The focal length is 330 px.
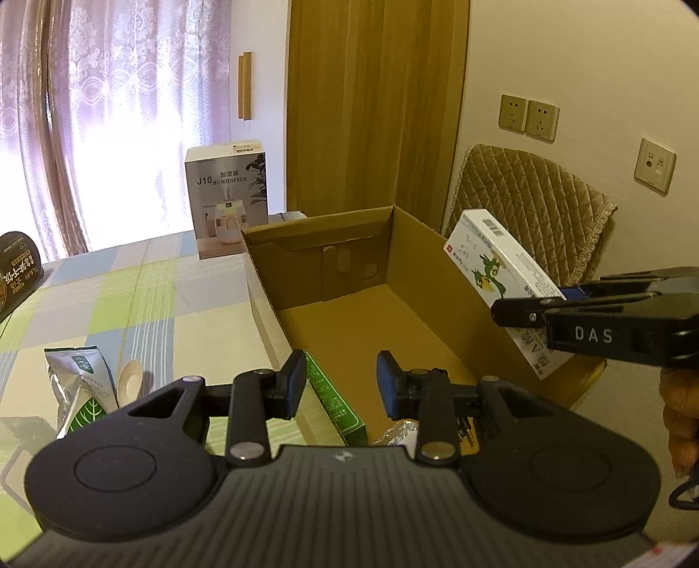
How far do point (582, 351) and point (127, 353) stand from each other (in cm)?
45.6

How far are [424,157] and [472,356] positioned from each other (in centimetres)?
63.5

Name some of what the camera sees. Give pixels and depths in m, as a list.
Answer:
- open cardboard box (349, 279): 0.462 m
- worktop (131, 288): 0.456 m

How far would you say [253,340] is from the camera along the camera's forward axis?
39.1 centimetres

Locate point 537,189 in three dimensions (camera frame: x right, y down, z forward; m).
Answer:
(0.422, -0.197, 0.605)

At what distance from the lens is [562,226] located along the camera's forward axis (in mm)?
559

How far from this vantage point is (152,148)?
1133 mm

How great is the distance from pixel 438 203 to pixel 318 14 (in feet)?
2.06

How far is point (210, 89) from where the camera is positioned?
1116 mm

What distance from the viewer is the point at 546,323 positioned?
142 mm

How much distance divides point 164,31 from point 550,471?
1551 millimetres

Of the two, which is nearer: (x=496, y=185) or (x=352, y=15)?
(x=352, y=15)

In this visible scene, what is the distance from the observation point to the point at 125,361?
0.33m

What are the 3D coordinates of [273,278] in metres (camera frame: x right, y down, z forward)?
(-0.089, -0.002, 0.406)

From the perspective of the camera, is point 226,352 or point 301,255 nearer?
point 226,352

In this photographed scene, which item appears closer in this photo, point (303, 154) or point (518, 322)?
point (518, 322)

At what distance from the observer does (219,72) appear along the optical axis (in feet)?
3.59

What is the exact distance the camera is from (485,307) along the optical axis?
12.60 inches
